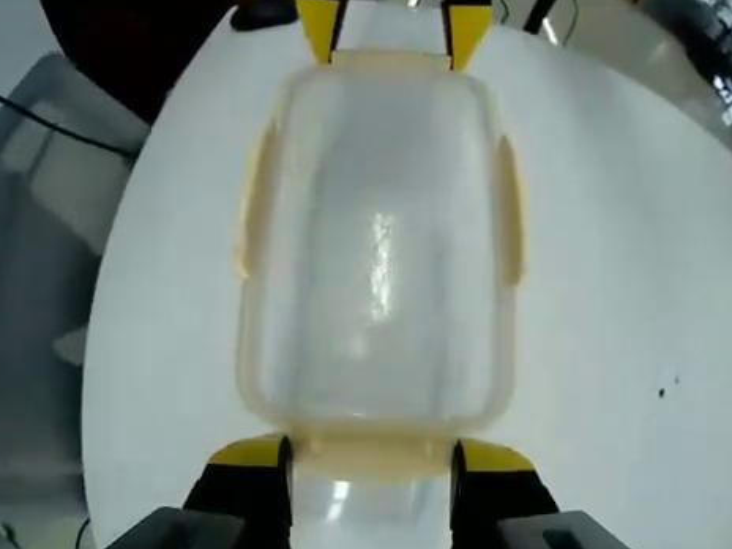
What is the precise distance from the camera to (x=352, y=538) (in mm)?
200

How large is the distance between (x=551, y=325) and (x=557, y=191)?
0.439 ft

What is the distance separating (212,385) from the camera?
229 mm

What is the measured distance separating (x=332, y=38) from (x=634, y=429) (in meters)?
0.398

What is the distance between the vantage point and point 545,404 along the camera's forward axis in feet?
0.758

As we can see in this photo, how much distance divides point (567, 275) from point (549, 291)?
0.026 meters

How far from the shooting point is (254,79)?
0.312 metres

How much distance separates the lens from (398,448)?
11.0 centimetres

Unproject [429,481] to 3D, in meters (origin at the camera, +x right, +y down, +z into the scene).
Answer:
(0.048, 0.155, 0.214)

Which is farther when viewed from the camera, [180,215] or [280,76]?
[280,76]

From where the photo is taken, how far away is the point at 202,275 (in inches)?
9.90

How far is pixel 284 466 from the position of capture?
0.277ft

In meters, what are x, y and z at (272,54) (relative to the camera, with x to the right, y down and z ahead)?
(-0.111, -0.263, 0.324)

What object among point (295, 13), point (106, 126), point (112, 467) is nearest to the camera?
point (112, 467)

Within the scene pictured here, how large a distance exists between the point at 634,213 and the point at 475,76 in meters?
0.240

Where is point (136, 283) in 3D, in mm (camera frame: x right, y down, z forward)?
(-205, 5, 248)

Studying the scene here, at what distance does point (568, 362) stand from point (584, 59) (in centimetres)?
46.9

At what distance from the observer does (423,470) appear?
11.0cm

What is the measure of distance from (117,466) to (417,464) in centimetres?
28.2

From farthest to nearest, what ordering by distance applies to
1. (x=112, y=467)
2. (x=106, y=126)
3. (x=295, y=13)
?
(x=295, y=13) > (x=106, y=126) > (x=112, y=467)

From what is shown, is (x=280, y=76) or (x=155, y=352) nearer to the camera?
(x=155, y=352)

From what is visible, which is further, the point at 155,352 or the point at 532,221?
the point at 532,221

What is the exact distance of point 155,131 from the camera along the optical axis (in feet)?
0.962
